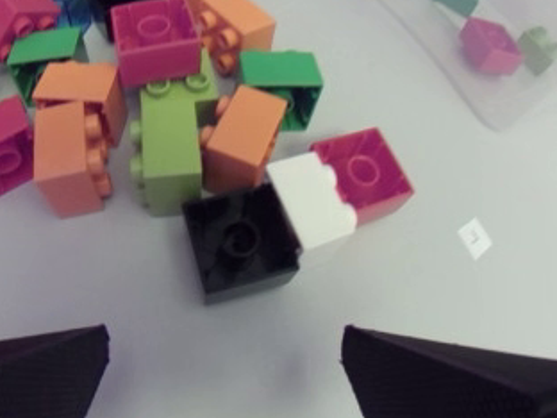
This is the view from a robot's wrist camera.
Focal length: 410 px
camera to the spot at pixel <206, 247> distance pls
Roughly is fine. Write numbers in words.
Thirteen centimetres.
How far off is the black brick @ <241, 243> from whoever took this picture? Roughly is fine. Write numbers in words.
Thirteen centimetres.
Please verify whether the lens is less than 20 centimetres from the white brick @ <311, 199>. Yes or no?
Yes.
Tell me the distance from the viewpoint to the spot at pixel <491, 4>. Roughly is fine. Write numbers in words.
Seventeen centimetres.
What's the z-distance of the spot at pixel <136, 104> from the camera? Roughly is fine. Write numbers in words.
Seventeen centimetres.
